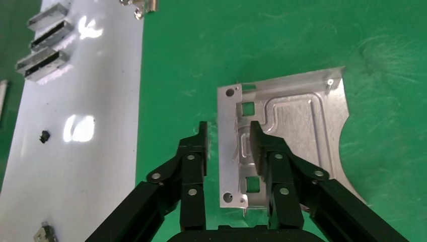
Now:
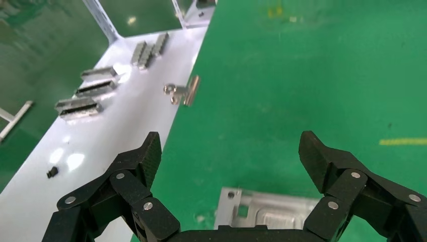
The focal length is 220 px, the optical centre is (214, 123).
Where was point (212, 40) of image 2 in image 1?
out of view
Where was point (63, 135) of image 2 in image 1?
[40, 97]
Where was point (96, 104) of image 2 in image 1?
[59, 52]
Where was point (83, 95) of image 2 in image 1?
[40, 46]
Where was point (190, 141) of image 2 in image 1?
[168, 52]
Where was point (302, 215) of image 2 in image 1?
[320, 91]
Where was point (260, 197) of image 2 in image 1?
[266, 89]
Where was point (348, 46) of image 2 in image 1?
out of view
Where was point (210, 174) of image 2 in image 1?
[201, 81]
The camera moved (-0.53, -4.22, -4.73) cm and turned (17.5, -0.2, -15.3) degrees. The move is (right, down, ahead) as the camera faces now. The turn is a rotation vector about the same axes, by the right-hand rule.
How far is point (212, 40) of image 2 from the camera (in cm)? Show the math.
In image 1: out of view, so can't triangulate
Depth by eye ~ 48.8 cm
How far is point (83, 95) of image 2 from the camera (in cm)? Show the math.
In image 1: (40, 46)
Lens distortion: small
Without the rotation = (40, 46) rotated by (-17.5, 0.2, 15.3) degrees = (71, 77)
Parallax in y = 77 - 95 = -18 px
Pixels from centre = 77 - 123 = -46 px
Depth = (focal length * move down - pixels from centre * move ahead) / parallax = (220 * (-4.22) - (-46) * (-4.73)) / (-18) = (-928.4 - 217.58) / (-18) = -1145.98 / (-18) = 63.7 cm
